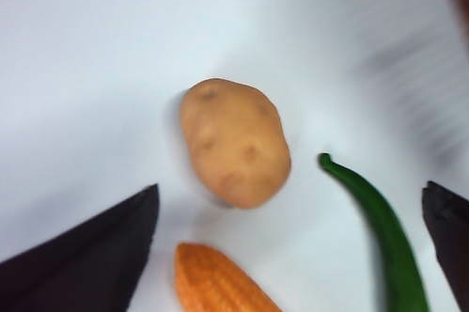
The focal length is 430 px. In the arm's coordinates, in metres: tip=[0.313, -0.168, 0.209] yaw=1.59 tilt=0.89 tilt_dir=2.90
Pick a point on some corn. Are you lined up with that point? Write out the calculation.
Corn: pixel (224, 304)
Spot straight below the gripper: (223, 265)
Error right in the picture: about 0.001 m
Error up in the picture: about -0.021 m
Picture right, in the arm's axes = (cos(yaw), sin(yaw)) = (cos(1.59), sin(1.59)) = (-0.019, 1.000)
Picture up, in the arm's axes = (-sin(yaw), cos(yaw)) = (-1.000, -0.019)
Move = error right * picture right + error up * picture up = 0.001 * (-0.019, 1.000) + (-0.021) * (-1.000, -0.019) = (0.021, 0.001) m
Target = tip + move = (0.313, -0.168) + (0.021, 0.001) = (0.334, -0.167) m
Length of the move = sqrt(0.021^2 + 0.001^2) = 0.021 m
Lined up (within 0.02 m)? 0.021 >= 0.02, so no
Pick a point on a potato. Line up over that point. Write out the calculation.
Potato: pixel (236, 143)
Spot straight below the gripper: (223, 265)
Error right in the picture: about -0.001 m
Error up in the picture: about 0.068 m
Picture right, in the arm's axes = (cos(yaw), sin(yaw)) = (cos(1.59), sin(1.59)) = (-0.019, 1.000)
Picture up, in the arm's axes = (-sin(yaw), cos(yaw)) = (-1.000, -0.019)
Move = error right * picture right + error up * picture up = -0.001 * (-0.019, 1.000) + 0.068 * (-1.000, -0.019) = (-0.068, -0.002) m
Target = tip + move = (0.313, -0.168) + (-0.068, -0.002) = (0.245, -0.170) m
Length of the move = sqrt((-0.068)^2 + (-0.002)^2) = 0.068 m
Lined up before the move (within 0.02 m)? 0.068 >= 0.02, so no
